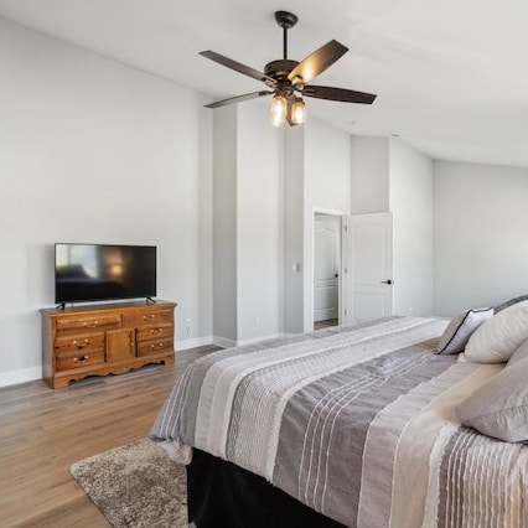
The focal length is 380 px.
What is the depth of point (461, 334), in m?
2.021
